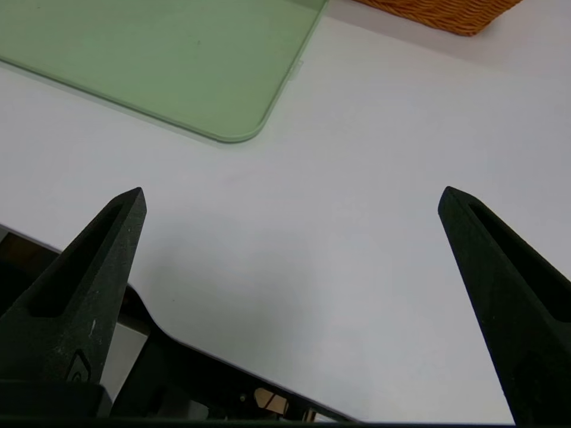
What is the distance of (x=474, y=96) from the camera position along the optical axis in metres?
0.420

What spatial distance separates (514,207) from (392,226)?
0.119m

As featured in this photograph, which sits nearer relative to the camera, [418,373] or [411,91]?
[418,373]

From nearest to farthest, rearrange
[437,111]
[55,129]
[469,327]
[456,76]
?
[469,327]
[55,129]
[437,111]
[456,76]

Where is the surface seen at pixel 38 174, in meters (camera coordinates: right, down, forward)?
(-0.209, -0.034, 0.311)

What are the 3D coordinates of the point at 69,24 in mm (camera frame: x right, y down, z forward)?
(-228, -201, 391)

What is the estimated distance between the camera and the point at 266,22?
428 mm

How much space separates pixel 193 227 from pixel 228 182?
51mm

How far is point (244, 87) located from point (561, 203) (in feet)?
1.034

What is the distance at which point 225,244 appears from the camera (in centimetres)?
30.6

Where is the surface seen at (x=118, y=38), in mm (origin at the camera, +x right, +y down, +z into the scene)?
(-175, -184, 391)

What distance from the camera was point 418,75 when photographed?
1.387ft

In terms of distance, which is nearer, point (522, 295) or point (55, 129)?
point (522, 295)

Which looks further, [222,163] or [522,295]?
[222,163]

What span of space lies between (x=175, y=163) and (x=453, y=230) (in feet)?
0.876

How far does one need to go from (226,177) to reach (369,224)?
12.8 centimetres

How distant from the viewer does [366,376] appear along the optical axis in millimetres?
275

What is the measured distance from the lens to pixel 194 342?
269mm

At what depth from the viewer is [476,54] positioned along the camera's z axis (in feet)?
1.477

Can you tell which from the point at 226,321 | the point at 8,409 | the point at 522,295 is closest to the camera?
the point at 8,409

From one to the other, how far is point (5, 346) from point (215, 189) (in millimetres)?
270

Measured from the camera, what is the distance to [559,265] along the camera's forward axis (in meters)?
0.338

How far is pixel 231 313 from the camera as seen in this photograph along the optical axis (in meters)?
0.282
